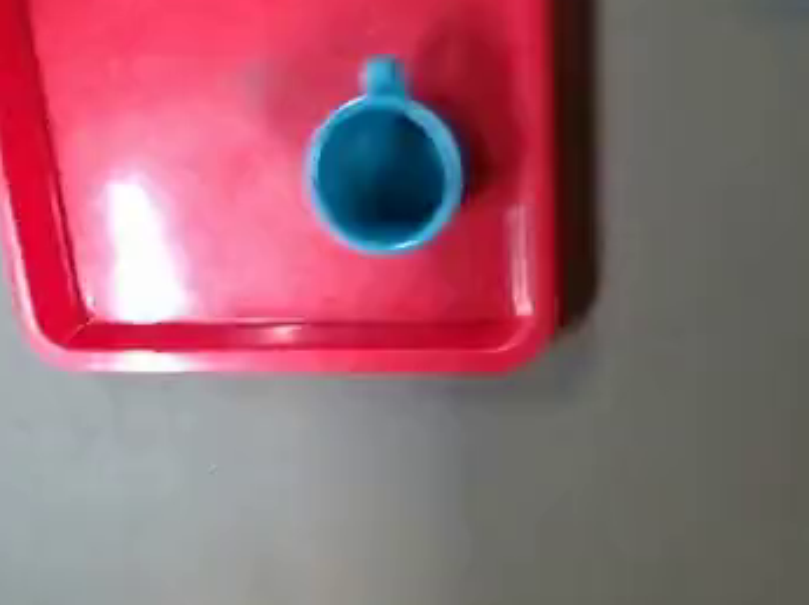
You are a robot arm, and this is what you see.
If you rescaled a life-size picture of the blue cup to the real size of the red tray near [164, 33], would it get bigger?
yes
Compared with the blue cup, is the red tray near [164, 33] the object that calls for a wider grip from the robot hand?
yes
